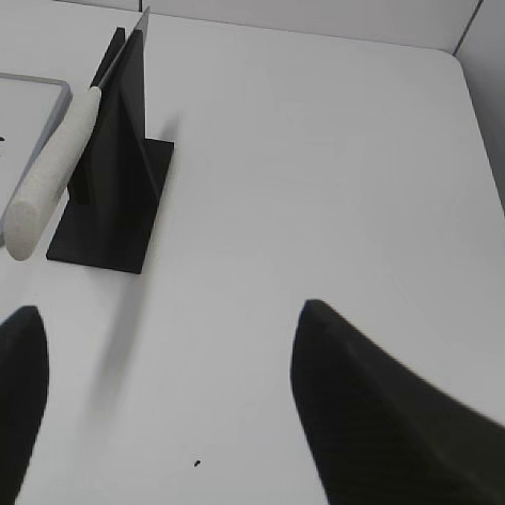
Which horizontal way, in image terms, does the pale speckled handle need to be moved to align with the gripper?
Right.
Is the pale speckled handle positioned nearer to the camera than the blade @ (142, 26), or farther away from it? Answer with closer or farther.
Closer.
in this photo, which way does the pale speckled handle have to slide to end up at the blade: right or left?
Right.
